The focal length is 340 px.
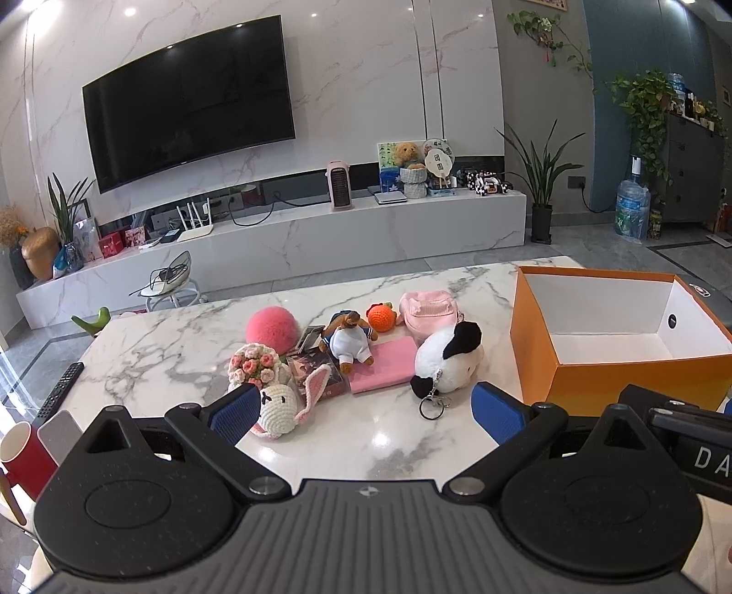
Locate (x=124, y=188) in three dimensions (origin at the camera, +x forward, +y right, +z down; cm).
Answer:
(156.2, -145.5, -69.4)

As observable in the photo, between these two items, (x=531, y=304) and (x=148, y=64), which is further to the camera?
(x=148, y=64)

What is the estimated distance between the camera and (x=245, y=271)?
1664mm

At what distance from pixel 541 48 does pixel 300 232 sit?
6.139ft

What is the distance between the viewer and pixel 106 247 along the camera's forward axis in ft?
5.250

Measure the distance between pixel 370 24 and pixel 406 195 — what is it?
0.989 m

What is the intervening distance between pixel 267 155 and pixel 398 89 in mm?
783

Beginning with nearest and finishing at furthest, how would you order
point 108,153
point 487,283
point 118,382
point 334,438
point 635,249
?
point 334,438, point 118,382, point 487,283, point 108,153, point 635,249

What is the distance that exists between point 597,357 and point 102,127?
2.279 metres

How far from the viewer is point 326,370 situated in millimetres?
406

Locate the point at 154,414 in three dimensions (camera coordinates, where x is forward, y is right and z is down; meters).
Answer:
(0.411, -0.314, 0.160)

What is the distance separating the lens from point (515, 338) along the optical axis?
1.475ft

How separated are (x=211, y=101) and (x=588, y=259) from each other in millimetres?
2163

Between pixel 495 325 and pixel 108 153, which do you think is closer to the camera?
pixel 495 325

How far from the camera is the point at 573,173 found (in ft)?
6.222

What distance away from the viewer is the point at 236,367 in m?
0.378

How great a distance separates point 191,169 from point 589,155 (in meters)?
2.539

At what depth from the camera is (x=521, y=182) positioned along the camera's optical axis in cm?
188.4

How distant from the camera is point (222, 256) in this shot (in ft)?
5.266

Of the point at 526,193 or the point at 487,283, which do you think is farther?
the point at 526,193

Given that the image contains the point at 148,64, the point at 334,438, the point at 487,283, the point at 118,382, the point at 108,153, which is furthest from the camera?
the point at 108,153

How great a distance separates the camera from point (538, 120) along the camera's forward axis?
1.703 metres

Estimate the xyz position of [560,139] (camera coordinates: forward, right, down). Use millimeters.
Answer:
(1773, 1240, -1078)
